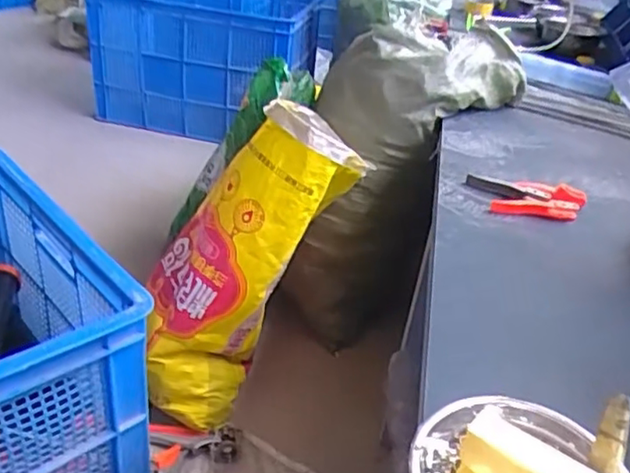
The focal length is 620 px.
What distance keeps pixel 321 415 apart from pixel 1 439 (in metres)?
0.742

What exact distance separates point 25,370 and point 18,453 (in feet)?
0.427

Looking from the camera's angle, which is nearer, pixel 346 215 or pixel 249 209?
pixel 249 209

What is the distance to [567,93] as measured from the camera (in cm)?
126.5

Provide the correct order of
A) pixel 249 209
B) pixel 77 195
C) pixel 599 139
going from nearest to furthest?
pixel 249 209 → pixel 599 139 → pixel 77 195

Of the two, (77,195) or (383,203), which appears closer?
(383,203)

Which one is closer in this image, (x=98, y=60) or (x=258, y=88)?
(x=258, y=88)

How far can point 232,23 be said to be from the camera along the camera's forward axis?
1.654 m

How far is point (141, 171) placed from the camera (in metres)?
1.779

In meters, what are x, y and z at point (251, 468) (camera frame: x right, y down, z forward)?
(-0.115, 0.419, 1.121)

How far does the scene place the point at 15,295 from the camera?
105.8cm

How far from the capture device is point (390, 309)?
1.360 m

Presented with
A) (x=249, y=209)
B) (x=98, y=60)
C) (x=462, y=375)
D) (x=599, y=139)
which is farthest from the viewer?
(x=98, y=60)

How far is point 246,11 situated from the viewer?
5.270 ft

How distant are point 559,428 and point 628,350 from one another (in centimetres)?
20.3

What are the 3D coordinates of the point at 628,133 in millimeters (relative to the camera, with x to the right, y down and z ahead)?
(564, -185, 1117)

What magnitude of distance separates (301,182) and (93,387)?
1.423 ft

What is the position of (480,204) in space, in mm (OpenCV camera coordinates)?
(243, -47, 909)

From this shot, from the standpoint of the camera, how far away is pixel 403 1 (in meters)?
1.708

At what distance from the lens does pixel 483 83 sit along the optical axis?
3.855 feet

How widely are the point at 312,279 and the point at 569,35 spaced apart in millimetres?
933

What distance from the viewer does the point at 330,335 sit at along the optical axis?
1.389 m

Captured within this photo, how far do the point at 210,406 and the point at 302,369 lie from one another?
274 mm
